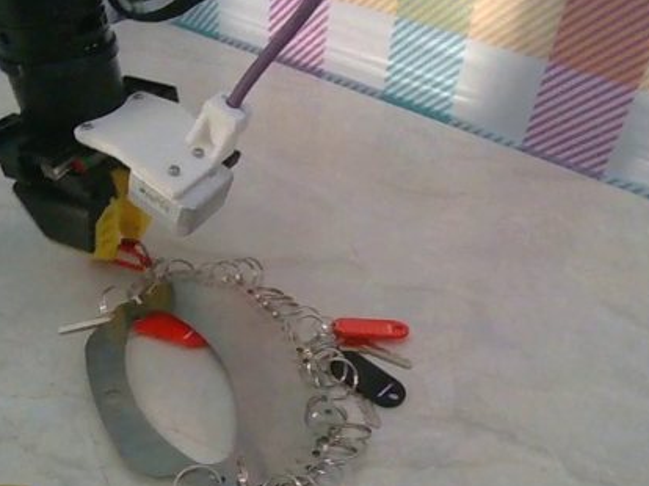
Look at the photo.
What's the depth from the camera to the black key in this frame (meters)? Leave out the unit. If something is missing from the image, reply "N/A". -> 0.351
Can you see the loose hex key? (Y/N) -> N
